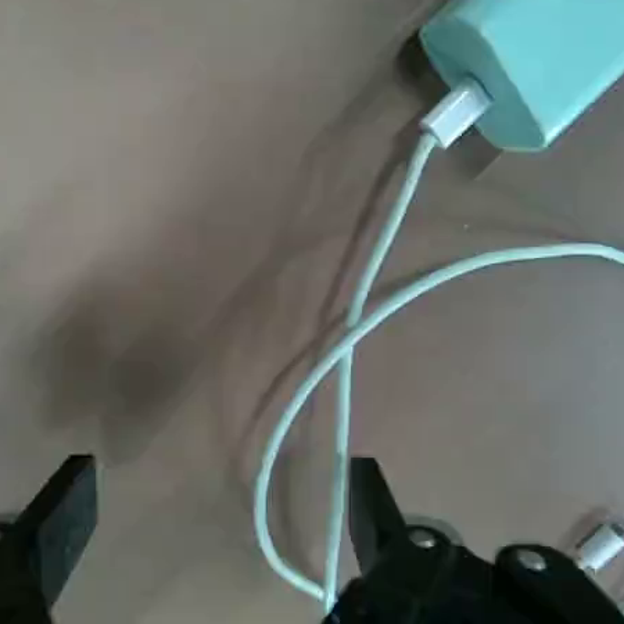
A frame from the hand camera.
In the tool frame, the up-or-down offset from the tool line to the small connector near <601, 540> is 5 centimeters down.
Relative to the camera, the small connector near <601, 540> sits at a depth of 22 centimeters.
The small connector near <601, 540> is positioned to the gripper's right.
